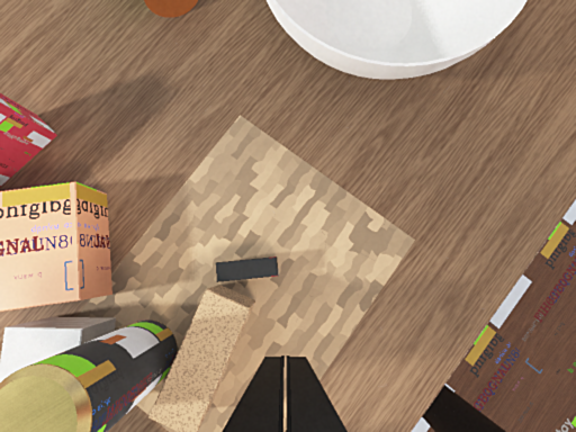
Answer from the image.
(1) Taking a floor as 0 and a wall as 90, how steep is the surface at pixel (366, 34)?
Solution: Approx. 0°
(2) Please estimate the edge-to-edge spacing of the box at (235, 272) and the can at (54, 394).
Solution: Approx. 0.060 m
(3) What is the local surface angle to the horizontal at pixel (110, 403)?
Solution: Approx. 90°
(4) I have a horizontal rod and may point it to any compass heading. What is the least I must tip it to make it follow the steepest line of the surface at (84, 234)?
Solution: Approx. 90°
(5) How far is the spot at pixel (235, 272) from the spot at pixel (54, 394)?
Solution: Approx. 0.140 m
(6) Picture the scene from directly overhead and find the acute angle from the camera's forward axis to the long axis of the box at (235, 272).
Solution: Approx. 82°
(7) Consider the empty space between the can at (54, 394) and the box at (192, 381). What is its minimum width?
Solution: Approx. 0.007 m
